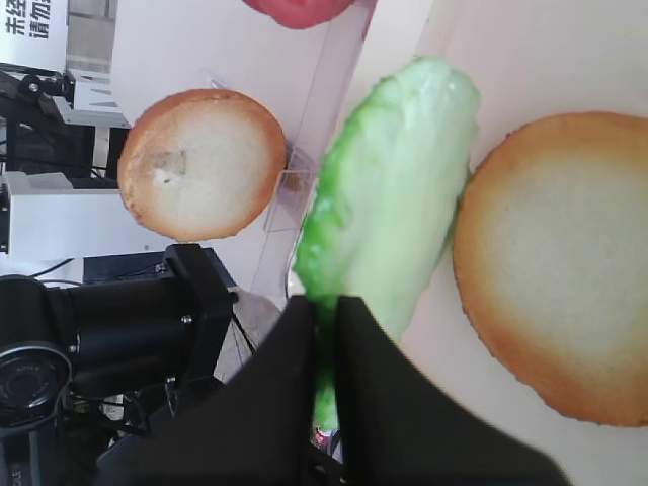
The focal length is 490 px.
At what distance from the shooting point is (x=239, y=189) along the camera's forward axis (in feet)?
0.980

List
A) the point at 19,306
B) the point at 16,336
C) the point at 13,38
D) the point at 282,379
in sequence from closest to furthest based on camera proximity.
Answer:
the point at 282,379 < the point at 16,336 < the point at 19,306 < the point at 13,38

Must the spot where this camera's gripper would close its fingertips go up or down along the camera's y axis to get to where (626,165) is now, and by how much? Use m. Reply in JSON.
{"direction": "up", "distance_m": 0.043}

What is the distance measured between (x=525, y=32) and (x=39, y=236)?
33.66 inches

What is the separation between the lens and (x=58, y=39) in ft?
7.759

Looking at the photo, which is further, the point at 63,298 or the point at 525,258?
the point at 63,298

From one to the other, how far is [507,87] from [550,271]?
7.6 centimetres

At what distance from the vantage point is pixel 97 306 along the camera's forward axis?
400 mm

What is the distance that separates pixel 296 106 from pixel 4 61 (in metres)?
2.524

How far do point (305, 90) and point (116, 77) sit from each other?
396mm

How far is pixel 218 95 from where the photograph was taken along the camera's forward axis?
0.862 ft

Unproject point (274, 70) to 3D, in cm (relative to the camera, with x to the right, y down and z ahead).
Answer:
(-3.4, -10.3, 32.6)

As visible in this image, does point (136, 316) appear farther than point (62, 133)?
No

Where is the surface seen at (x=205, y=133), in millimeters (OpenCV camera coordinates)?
(-66, -51, 268)

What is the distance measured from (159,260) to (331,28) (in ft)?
2.853

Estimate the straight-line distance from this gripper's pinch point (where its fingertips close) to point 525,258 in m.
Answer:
0.088

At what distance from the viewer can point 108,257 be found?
938 mm

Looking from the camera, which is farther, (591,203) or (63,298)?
(63,298)

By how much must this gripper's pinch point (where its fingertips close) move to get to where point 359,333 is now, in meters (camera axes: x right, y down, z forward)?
(0.007, -0.004, -0.026)

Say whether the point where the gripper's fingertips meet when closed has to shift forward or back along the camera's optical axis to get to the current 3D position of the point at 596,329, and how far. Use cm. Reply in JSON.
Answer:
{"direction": "forward", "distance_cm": 3.4}

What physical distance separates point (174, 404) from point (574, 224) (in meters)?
0.411

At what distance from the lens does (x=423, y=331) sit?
23.5 centimetres

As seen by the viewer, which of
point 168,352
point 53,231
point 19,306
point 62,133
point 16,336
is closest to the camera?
point 16,336

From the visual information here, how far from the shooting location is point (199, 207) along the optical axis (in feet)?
0.948

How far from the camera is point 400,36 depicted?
22.7 centimetres

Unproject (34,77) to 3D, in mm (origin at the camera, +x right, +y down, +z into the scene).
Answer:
(-610, -313, 1041)

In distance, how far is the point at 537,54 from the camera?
186 millimetres
